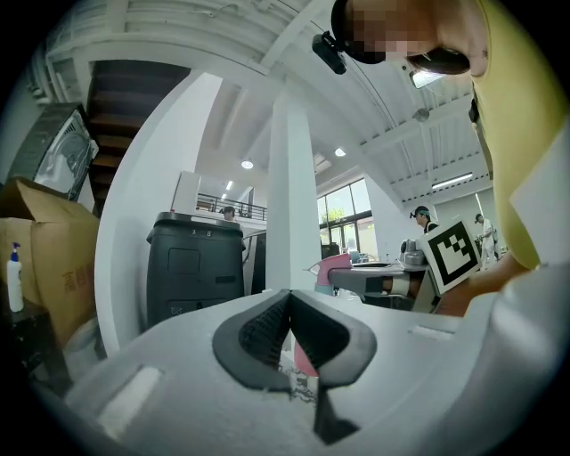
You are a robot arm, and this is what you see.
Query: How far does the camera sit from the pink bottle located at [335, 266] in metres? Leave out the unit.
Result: 0.19
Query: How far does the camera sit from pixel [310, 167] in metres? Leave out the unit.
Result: 0.78
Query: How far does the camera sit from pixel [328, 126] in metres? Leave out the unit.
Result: 1.35
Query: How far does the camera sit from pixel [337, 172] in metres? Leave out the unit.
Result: 5.22
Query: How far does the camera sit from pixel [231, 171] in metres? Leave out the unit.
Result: 5.27
